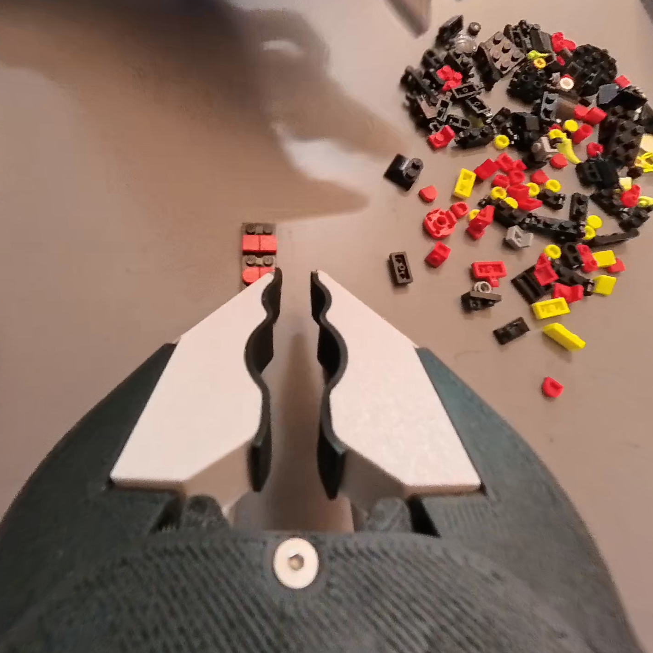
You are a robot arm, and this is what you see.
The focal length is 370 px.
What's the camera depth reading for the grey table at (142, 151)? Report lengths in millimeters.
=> Maybe 175 mm.
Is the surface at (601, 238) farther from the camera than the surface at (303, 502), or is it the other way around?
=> My answer is the surface at (601, 238).
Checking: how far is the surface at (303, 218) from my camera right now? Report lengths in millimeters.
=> It's roughly 184 mm from the lens.
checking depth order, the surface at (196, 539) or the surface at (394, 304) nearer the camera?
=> The surface at (196, 539) is in front.
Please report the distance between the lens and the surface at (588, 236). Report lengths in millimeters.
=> It's 211 mm away.
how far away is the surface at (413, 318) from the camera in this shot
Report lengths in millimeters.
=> 183 mm from the camera.
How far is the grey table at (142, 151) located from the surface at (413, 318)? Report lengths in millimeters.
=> About 158 mm apart.
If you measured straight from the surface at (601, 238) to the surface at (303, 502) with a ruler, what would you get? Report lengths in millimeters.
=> It's about 201 mm.
